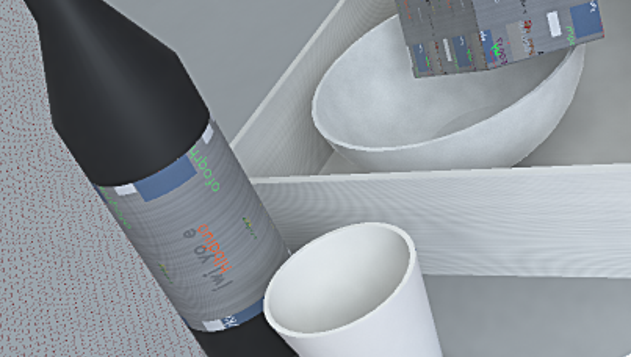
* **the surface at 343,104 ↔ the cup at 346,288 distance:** 18.9cm
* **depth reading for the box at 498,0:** 67.8cm
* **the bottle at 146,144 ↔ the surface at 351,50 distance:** 24.7cm
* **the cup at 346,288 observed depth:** 67.0cm
